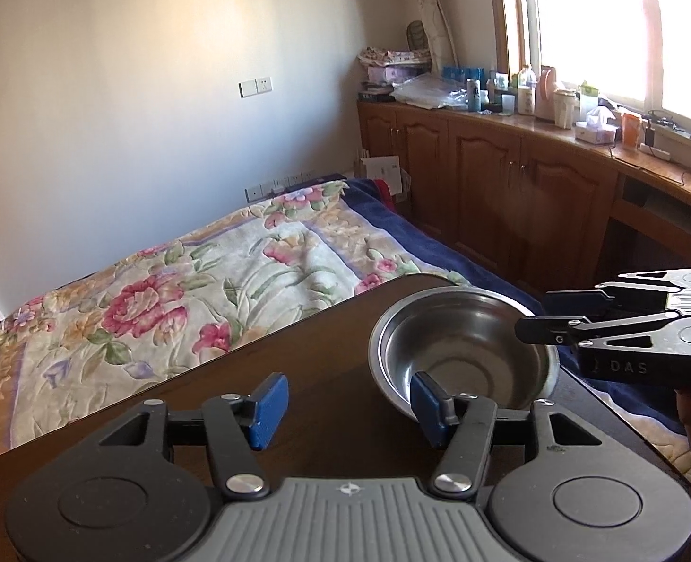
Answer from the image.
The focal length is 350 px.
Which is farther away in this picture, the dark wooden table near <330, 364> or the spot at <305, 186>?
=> The spot at <305, 186>
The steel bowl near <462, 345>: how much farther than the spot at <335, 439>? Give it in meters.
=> Approximately 0.043 meters
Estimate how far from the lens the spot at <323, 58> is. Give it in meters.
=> Approximately 1.742 meters
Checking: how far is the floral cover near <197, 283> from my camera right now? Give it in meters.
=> Approximately 0.924 meters
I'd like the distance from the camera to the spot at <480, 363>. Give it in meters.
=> Approximately 0.261 meters
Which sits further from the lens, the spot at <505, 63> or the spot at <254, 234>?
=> The spot at <505, 63>
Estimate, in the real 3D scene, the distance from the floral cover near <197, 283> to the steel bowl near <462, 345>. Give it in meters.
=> Approximately 0.828 meters
